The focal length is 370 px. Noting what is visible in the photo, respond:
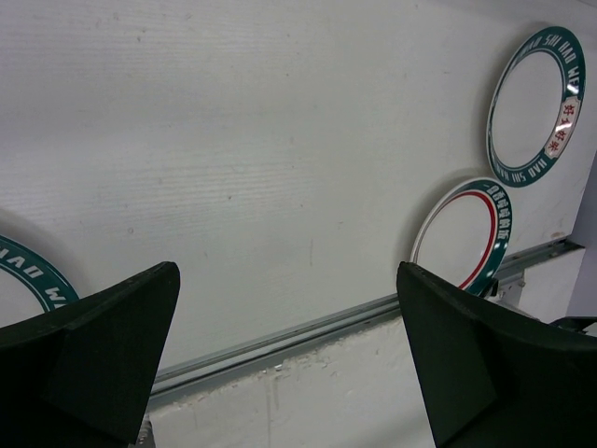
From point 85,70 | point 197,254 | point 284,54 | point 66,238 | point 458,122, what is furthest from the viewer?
point 458,122

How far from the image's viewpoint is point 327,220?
0.386 metres

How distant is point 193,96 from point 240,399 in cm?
31.5

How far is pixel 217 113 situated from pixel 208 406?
0.974ft

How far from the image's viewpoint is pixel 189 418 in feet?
1.235

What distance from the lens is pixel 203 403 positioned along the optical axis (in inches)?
14.90

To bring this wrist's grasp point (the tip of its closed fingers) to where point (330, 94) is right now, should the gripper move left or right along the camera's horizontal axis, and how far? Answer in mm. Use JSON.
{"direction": "right", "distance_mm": 33}

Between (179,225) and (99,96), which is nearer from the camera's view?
(99,96)

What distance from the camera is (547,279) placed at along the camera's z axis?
0.677m

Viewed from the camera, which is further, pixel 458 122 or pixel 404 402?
pixel 404 402

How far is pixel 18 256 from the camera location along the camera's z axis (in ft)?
0.801

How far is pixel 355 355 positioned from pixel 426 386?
1.236 ft

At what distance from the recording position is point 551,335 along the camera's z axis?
2.83 inches

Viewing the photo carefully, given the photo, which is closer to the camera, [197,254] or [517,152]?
[197,254]

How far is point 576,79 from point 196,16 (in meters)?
0.522

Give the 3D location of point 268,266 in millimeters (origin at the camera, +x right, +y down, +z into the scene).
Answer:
(-33, 38, 368)

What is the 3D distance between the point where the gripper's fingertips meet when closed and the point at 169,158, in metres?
0.184

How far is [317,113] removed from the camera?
0.338 meters

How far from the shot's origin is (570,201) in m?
0.640

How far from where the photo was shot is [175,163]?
0.957ft

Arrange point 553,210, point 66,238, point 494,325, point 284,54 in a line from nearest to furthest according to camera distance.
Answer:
point 494,325 < point 66,238 < point 284,54 < point 553,210

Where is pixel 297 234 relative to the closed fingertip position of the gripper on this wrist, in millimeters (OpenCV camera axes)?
(2, -10, 223)

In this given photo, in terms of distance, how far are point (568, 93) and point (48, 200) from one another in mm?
641

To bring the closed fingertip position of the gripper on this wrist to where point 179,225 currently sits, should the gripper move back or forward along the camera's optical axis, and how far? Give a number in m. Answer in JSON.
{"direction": "forward", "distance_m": 0.160}

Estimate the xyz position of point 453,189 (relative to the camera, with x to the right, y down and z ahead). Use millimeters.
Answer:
(185, -48, 441)

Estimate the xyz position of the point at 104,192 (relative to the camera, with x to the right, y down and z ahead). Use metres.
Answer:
(-0.148, -0.027, 0.273)

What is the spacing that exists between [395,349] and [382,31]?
39.9cm
